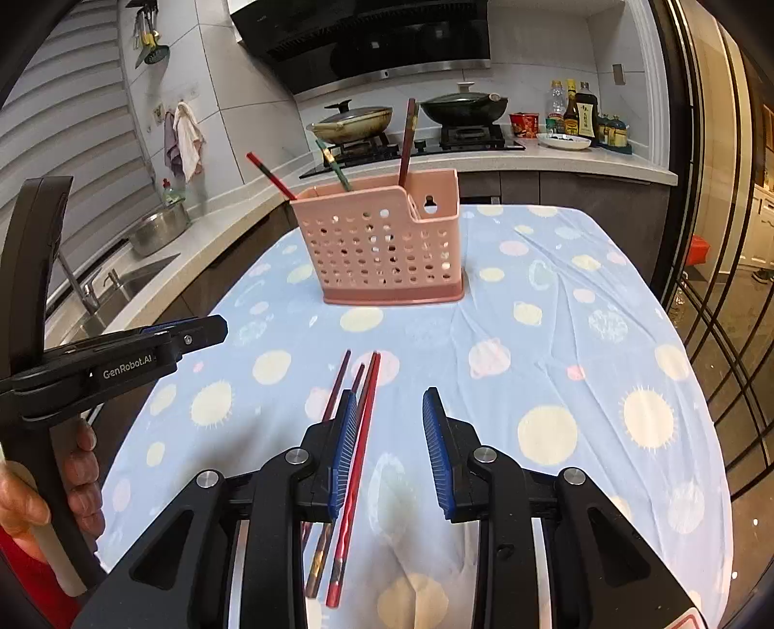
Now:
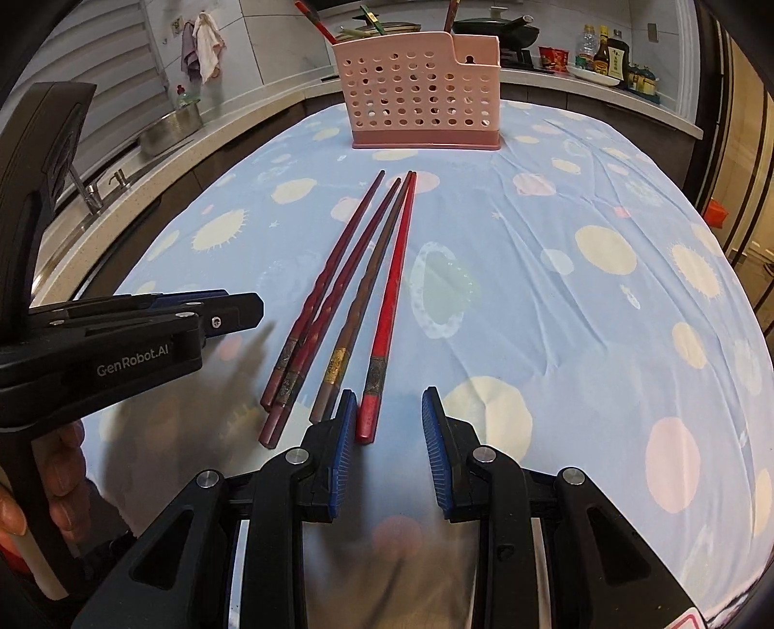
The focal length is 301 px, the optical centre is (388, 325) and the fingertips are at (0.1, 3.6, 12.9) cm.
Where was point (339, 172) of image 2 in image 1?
[311, 346]
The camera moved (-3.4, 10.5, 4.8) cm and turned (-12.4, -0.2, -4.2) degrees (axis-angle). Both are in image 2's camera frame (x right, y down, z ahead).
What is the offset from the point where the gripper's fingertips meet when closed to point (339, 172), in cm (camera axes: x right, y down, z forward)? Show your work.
In image 1: (311, 346)
Lens distortion: too large to triangulate
Depth by eye: about 28.4 cm
Right of the camera: about -5.1 cm
Down from the camera: about -16.0 cm
Offset = (right, down, depth) - fingertips = (-5.1, -16.0, 28.4) - (0.1, 3.6, 12.9) = (-5.2, -19.6, 15.5) cm
Would the fingertips close on that exact spot? no
